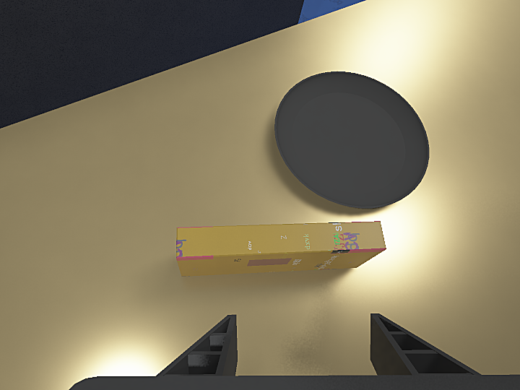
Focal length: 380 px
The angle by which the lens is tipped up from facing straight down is 25°.
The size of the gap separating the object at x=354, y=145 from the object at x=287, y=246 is 2.9 cm.
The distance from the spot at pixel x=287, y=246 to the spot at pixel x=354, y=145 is 16.0 cm.
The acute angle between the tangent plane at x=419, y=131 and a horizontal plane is 38°.
